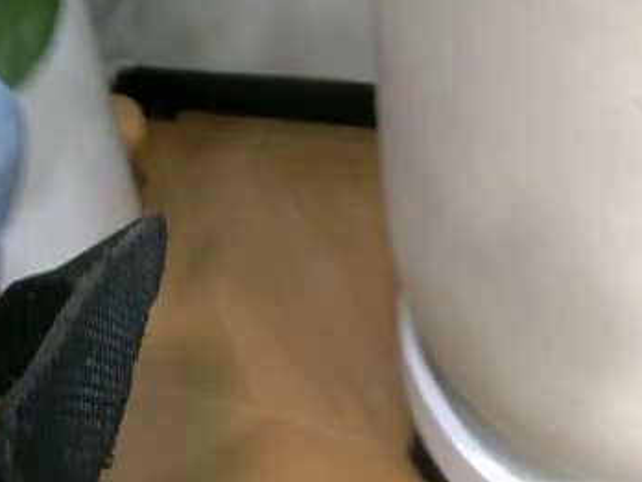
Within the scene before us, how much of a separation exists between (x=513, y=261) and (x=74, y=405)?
30.2 cm

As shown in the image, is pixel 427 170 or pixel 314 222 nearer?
pixel 427 170

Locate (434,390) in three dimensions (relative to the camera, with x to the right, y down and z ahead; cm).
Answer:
(10.1, 9.9, 52.3)

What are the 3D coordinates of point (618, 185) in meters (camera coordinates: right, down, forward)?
(0.149, -0.021, 0.287)

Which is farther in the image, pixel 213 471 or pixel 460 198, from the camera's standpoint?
pixel 213 471

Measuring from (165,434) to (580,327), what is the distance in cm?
48.5

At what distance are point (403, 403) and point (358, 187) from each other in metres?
0.308

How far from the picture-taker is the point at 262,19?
0.967 metres

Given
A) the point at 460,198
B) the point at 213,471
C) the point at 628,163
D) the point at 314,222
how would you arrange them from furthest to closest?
the point at 314,222
the point at 213,471
the point at 460,198
the point at 628,163

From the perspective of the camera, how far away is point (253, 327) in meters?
0.756

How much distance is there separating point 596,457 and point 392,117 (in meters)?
0.225

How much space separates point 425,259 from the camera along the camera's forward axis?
43.5cm

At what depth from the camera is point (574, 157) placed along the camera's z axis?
0.292 meters

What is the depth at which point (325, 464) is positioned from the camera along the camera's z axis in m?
0.625

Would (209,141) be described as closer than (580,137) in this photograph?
No

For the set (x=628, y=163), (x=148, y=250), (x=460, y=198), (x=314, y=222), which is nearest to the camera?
(x=148, y=250)

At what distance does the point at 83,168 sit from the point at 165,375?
0.210 m

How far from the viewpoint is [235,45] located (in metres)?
1.007

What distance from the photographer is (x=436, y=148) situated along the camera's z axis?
370 millimetres

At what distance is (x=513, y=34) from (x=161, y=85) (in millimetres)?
889

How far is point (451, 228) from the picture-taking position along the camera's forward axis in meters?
0.387

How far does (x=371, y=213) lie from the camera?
2.793 feet

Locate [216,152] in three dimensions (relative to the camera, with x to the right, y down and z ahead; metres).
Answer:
(-0.172, -0.112, 1.010)
